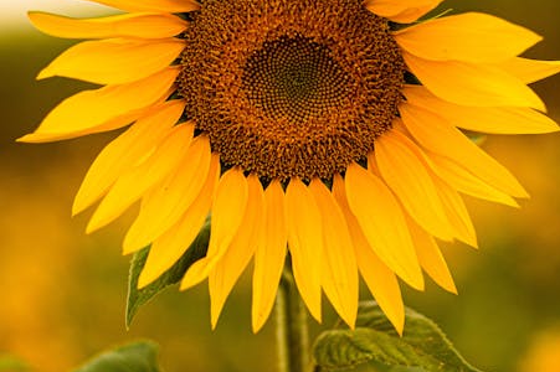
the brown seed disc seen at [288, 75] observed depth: 55.4 cm.
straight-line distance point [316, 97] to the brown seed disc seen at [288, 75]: 1.4 cm.
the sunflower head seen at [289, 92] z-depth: 55.5 cm.
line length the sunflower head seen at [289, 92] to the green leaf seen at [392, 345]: 10.9 cm.
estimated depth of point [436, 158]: 53.4 cm.
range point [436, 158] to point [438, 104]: 2.1 cm.
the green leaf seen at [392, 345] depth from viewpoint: 51.3 cm.
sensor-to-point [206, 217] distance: 54.0 cm.
